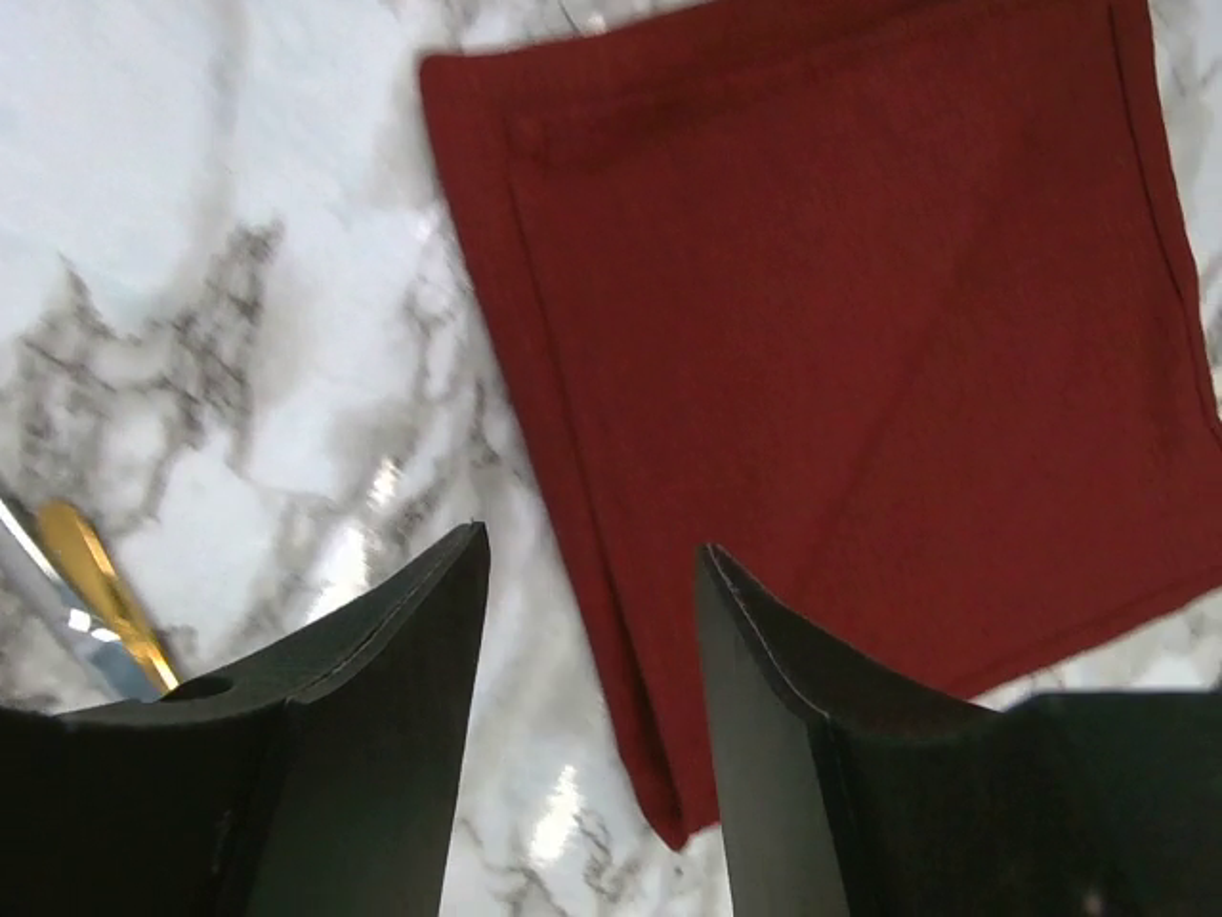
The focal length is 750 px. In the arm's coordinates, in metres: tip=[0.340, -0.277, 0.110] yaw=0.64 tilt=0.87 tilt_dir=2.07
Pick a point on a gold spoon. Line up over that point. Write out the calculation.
Gold spoon: at (69, 539)
Spot straight below the gripper: (550, 523)
Error right in the picture ≈ -0.138 m
Error up in the picture ≈ -0.002 m
Picture right, in the arm's axes = (cos(yaw), sin(yaw)) = (cos(0.64), sin(0.64)) = (0.802, 0.597)
Picture up, in the arm's axes = (-sin(yaw), cos(yaw)) = (-0.597, 0.802)
Move = error right × picture right + error up × picture up = -0.138 × (0.802, 0.597) + (-0.002) × (-0.597, 0.802) = (-0.109, -0.084) m
New position = tip + move = (0.340, -0.277) + (-0.109, -0.084) = (0.231, -0.361) m
Length of the move = √((-0.109)² + (-0.084)²) = 0.138 m
Lined up to begin with (within 0.02 m)? 0.138 ≥ 0.02, so no
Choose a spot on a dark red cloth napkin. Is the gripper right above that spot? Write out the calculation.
Dark red cloth napkin: at (833, 276)
Spot straight below the gripper: (550, 523)
Error right in the picture ≈ 0.093 m
Error up in the picture ≈ 0.079 m
Picture right, in the arm's axes = (cos(yaw), sin(yaw)) = (cos(0.64), sin(0.64)) = (0.802, 0.597)
Picture up, in the arm's axes = (-sin(yaw), cos(yaw)) = (-0.597, 0.802)
Move = error right × picture right + error up × picture up = 0.093 × (0.802, 0.597) + 0.079 × (-0.597, 0.802) = (0.027, 0.119) m
New position = tip + move = (0.340, -0.277) + (0.027, 0.119) = (0.367, -0.158) m
Length of the move = √(0.027² + 0.119²) = 0.122 m
Lined up (within 0.02 m)? 0.122 ≥ 0.02, so no
